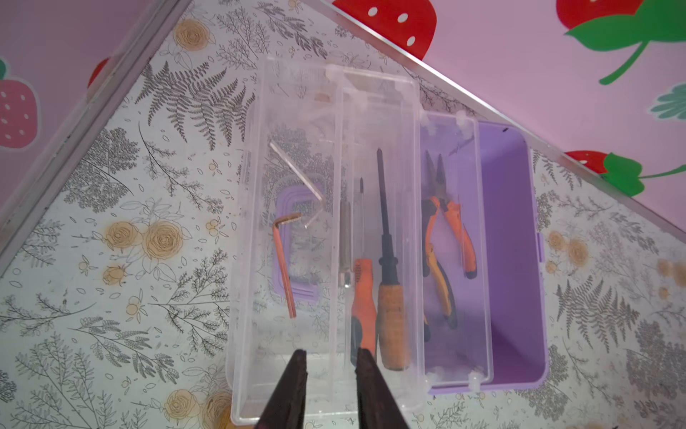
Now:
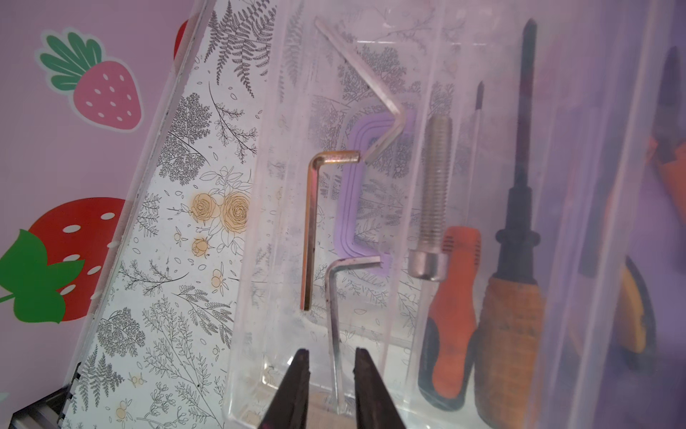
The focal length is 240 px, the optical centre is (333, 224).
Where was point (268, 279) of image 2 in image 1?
[193, 300]
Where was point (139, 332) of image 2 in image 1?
[7, 383]
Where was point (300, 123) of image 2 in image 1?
[230, 168]
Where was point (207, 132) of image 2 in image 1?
[133, 165]
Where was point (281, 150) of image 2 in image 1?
[211, 188]
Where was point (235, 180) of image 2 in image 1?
[162, 210]
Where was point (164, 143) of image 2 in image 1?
[75, 169]
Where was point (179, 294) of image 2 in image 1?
[79, 328]
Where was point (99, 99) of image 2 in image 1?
out of view
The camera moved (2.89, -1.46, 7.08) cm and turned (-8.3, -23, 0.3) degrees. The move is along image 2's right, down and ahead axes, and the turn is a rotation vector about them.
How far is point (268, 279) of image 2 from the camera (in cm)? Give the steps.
In image 1: (193, 300)
Lens distortion: small
Corrected for the turn = (193, 300) rotated by (8.3, 23, -0.3) degrees = (305, 256)
Parallax in x = 305 - 268 = 37 px
Pixels from centre = 305 - 333 = -28 px
Depth = (focal length * move right - pixels from centre * move ahead) / parallax = (240 * 2.89 - (-28) * 7.08) / 37 = (693.6 - (-198.24)) / 37 = 891.84 / 37 = 24.1 cm
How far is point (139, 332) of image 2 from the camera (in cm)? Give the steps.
In image 1: (7, 383)
Lens distortion: small, but non-square pixels can throw off triangulation
Estimated depth: about 27.2 cm
